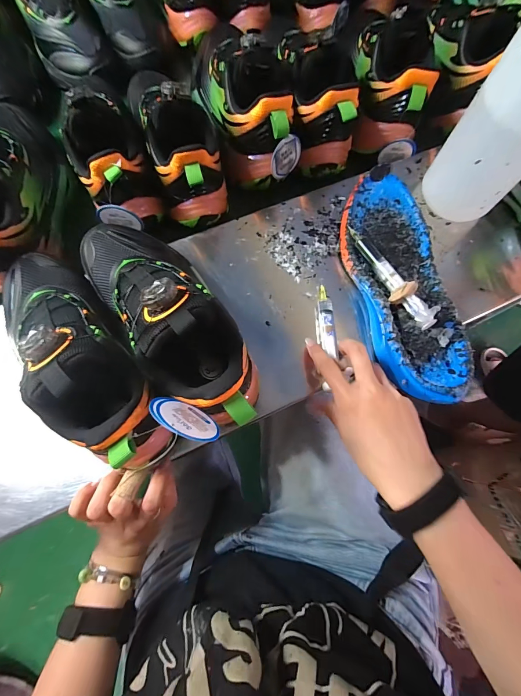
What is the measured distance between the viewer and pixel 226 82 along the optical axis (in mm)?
374

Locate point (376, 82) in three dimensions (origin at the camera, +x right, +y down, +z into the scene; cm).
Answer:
(14.6, -33.3, 41.0)

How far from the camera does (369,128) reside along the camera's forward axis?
44.1 cm

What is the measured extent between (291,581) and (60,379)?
30.1 centimetres

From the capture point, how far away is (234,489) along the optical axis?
0.535 metres

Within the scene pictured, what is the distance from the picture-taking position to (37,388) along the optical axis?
0.224 meters

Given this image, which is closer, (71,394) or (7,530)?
(71,394)

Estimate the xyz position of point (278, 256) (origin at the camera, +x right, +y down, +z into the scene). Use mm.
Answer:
(22, -111, 396)

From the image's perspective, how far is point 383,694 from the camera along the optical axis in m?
0.220

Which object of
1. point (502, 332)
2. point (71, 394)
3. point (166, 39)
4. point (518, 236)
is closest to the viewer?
point (71, 394)

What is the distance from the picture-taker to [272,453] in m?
0.450

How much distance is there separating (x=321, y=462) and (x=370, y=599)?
0.137 metres

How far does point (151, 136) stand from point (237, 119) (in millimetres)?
100

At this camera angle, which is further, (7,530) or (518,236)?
(518,236)

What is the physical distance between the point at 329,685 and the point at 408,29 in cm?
62.8

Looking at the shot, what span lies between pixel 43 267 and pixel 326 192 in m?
0.343

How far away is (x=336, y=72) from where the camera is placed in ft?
1.256

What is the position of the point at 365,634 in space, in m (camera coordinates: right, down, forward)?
(0.092, 0.249, 0.284)

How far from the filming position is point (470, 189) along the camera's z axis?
1.218 ft

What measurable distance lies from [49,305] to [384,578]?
0.430m

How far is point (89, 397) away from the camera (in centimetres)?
23.5

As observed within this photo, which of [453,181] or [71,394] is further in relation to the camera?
[453,181]

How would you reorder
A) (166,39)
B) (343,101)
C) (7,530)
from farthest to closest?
(166,39) → (343,101) → (7,530)
